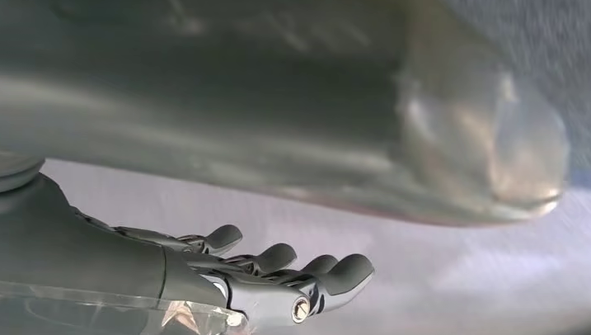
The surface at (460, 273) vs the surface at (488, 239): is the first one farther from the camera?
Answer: yes
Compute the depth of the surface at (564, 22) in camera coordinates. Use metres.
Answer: 0.91
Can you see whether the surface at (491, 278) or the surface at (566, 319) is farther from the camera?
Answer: surface at (566, 319)
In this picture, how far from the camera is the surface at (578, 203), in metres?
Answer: 1.49
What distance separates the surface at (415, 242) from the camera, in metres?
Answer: 1.75
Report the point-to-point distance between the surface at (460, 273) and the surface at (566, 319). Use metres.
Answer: 1.19
